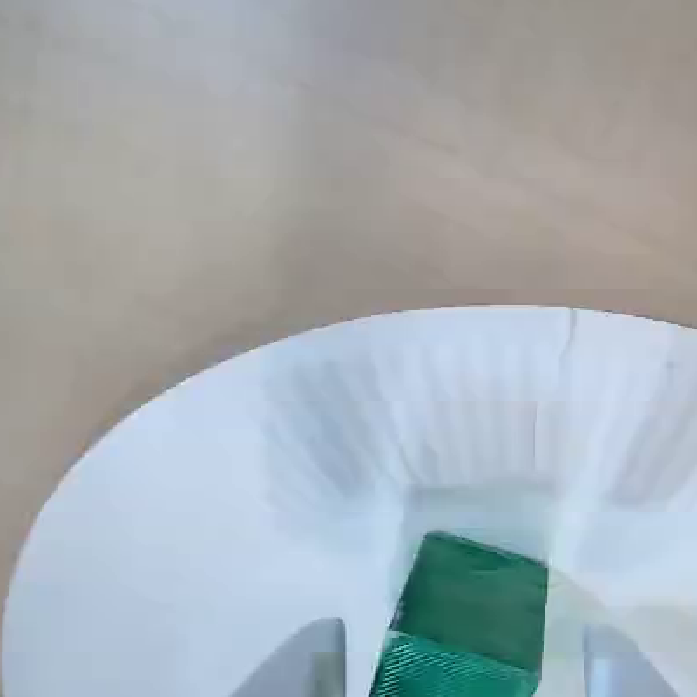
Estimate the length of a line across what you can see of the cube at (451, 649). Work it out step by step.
Physical size ≈ 2.2 cm
Endpoints: (390, 632), (540, 676)
Size in the image = √((540 - 390)² + (676 - 632)²) = 156 px
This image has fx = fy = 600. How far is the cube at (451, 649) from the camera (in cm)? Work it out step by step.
Distance = focal length × physical size / size in the image = 600 × 2.2 / 156 = 8.5 cm
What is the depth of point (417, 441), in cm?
9.7
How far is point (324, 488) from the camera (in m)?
0.10
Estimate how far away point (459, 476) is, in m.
0.10
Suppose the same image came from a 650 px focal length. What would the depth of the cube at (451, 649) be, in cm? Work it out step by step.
Distance = focal length × physical size / size in the image = 650 × 2.2 / 156 = 9.2 cm
